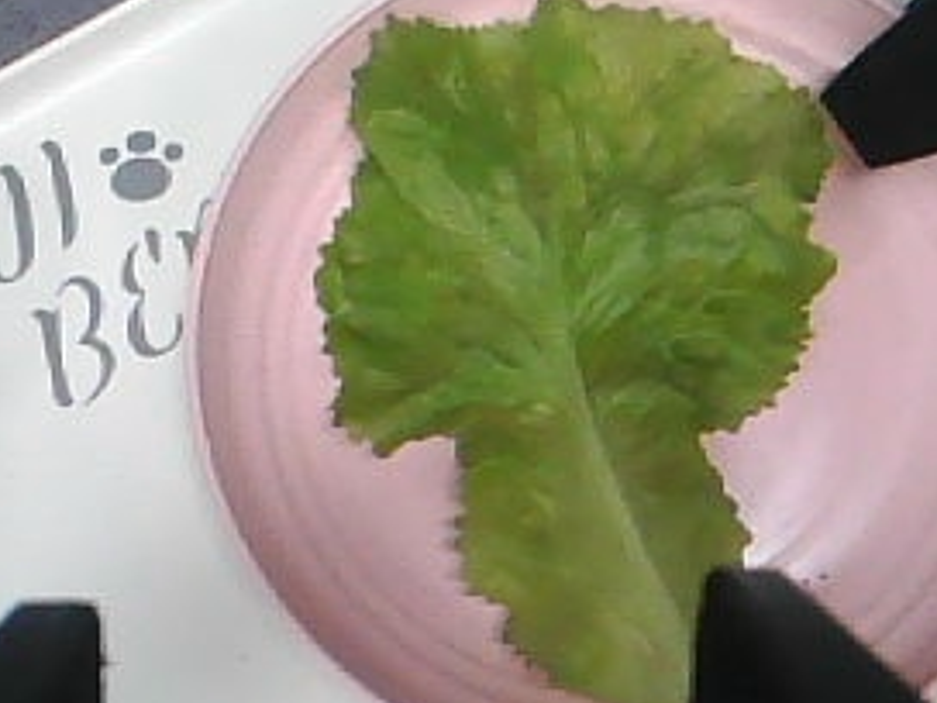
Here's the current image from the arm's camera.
will need to grip the lettuce leaf at pixel [577, 270], how wide is it -> Around 109 millimetres
How much distance separates the camera from the lettuce leaf at pixel [577, 270]? -> Around 388 millimetres
